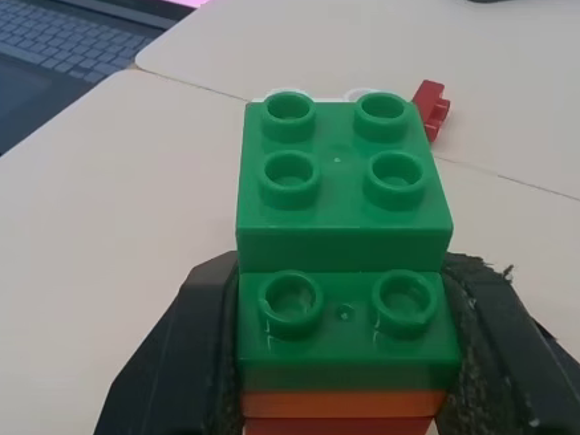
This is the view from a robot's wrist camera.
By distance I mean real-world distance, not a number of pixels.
(1) Could you work out the distance between pixel (327, 426) and pixel (92, 244)?
Solution: Best guess: 13.1 centimetres.
(2) Could you work out the distance between pixel (437, 4) and pixel (187, 300)?
Solution: Best guess: 32.6 centimetres.
(3) Could you work out the distance between pixel (307, 238) and pixel (515, 317)?
Solution: Best guess: 3.1 centimetres.
(4) Give the range difference of pixel (437, 4) relative to pixel (515, 317).
Solution: 27.2 centimetres farther.
(5) How far is pixel (307, 238) from where the picture was taken?
Solution: Roughly 7.8 centimetres from the viewpoint.
(6) Which has the lower depth value, pixel (92, 244) or pixel (187, 300)?
Solution: I'd say pixel (187, 300).
(7) depth of pixel (327, 426)
Solution: Depth: 8.7 centimetres.
